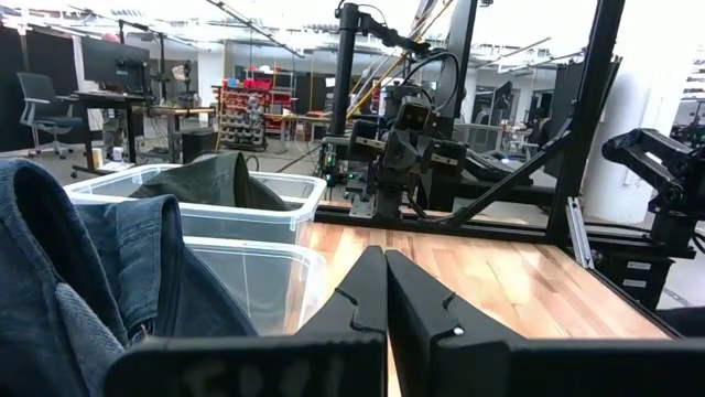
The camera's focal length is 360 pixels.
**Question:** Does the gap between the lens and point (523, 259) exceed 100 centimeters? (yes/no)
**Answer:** No.

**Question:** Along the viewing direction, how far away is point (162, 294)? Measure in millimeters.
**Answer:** Approximately 234 millimeters.

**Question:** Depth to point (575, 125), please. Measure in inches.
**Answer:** Approximately 27.8 inches.

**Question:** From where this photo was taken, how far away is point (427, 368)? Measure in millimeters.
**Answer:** Approximately 65 millimeters.

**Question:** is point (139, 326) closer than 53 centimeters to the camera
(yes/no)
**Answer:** Yes.

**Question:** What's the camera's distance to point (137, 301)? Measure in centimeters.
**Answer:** Approximately 22.2 centimeters.

